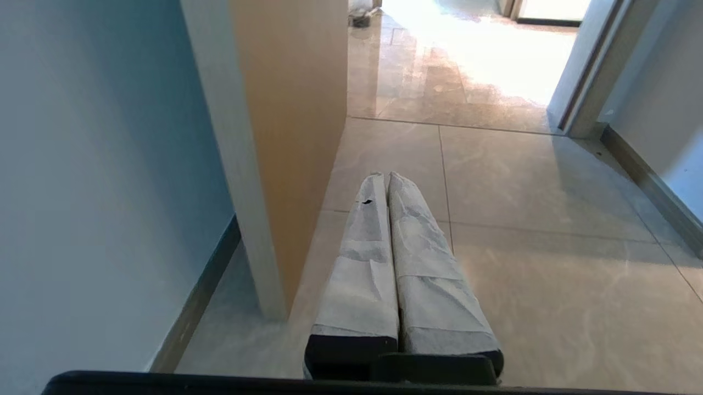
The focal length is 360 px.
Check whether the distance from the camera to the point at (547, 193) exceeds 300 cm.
no
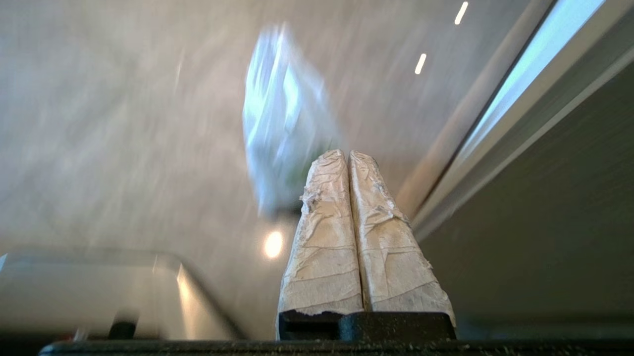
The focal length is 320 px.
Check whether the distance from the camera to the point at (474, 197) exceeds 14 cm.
yes
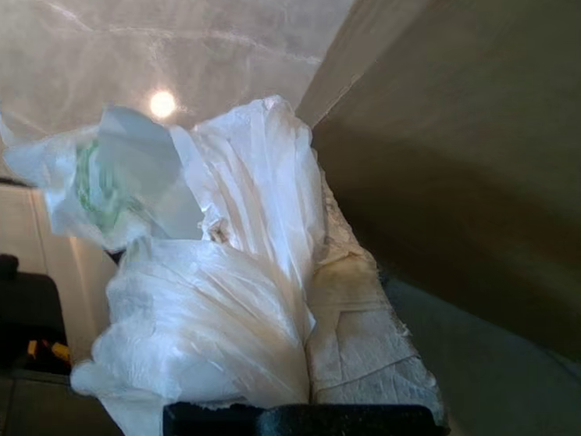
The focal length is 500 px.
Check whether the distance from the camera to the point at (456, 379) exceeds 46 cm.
yes
